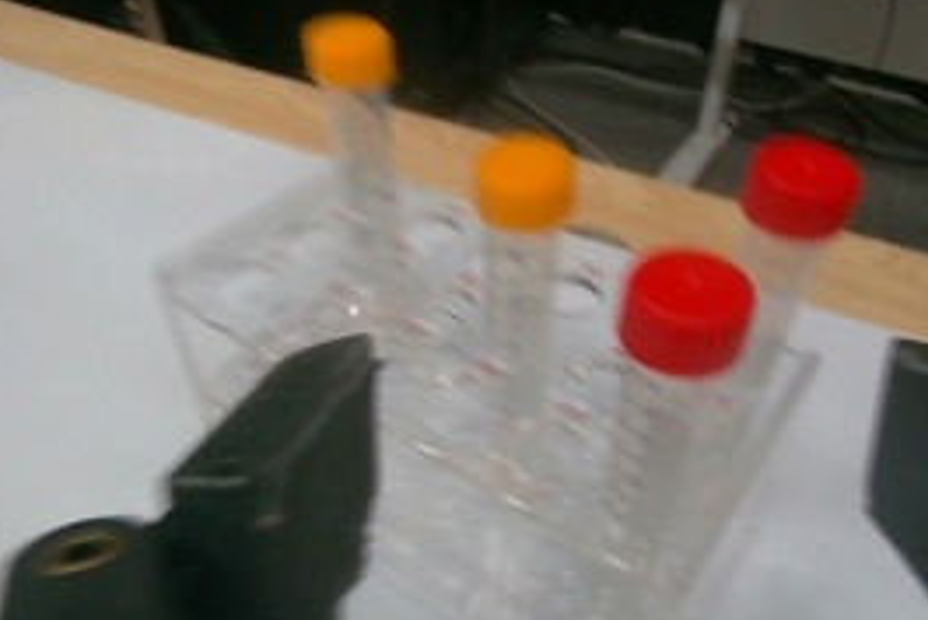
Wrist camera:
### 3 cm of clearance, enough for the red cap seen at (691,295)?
Yes.

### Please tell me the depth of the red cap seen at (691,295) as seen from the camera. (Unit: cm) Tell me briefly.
11.5 cm or so.

